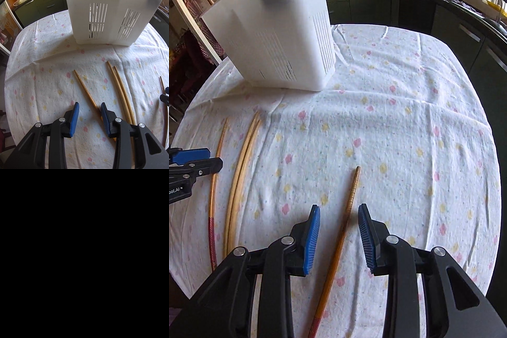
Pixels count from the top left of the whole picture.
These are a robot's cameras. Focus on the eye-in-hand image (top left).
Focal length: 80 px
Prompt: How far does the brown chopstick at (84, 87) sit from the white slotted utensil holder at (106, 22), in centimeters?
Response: 11.5 cm

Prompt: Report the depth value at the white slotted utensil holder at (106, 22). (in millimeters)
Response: 95 mm

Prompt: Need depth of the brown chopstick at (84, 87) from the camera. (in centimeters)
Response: 13.5 cm

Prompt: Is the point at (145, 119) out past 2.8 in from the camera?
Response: yes

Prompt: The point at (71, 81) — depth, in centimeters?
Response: 13.8 cm

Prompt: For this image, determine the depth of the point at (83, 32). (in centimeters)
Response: 12.3 cm

